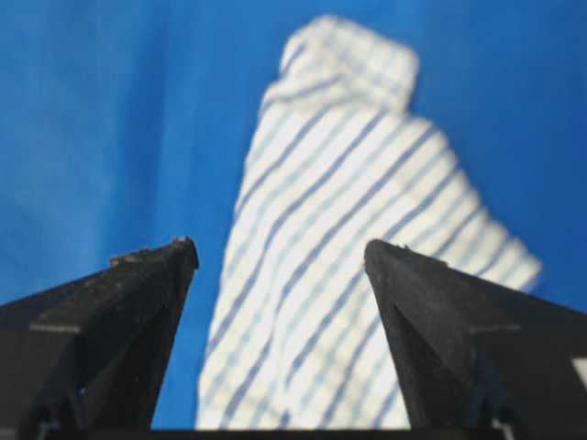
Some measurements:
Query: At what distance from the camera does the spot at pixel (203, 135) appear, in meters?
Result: 0.358
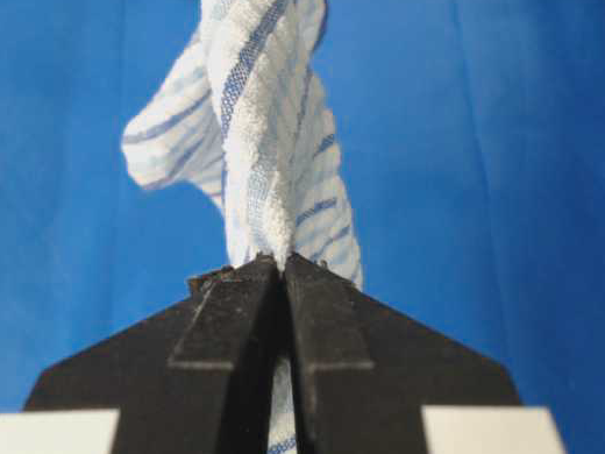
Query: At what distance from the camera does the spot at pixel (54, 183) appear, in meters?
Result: 0.539
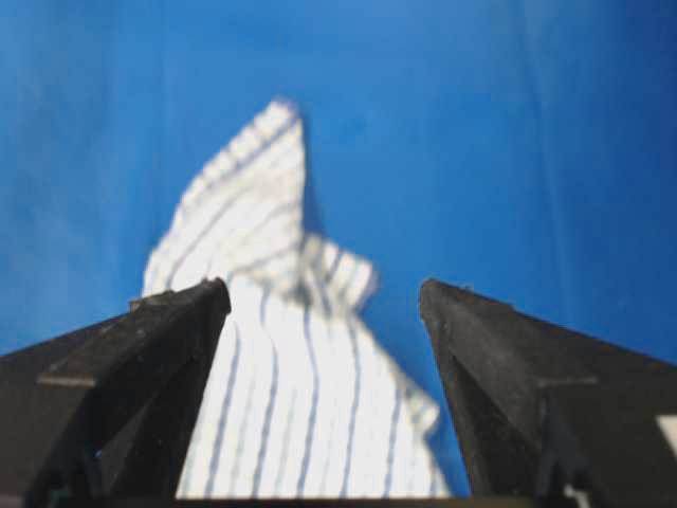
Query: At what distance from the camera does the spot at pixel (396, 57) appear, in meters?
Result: 0.526
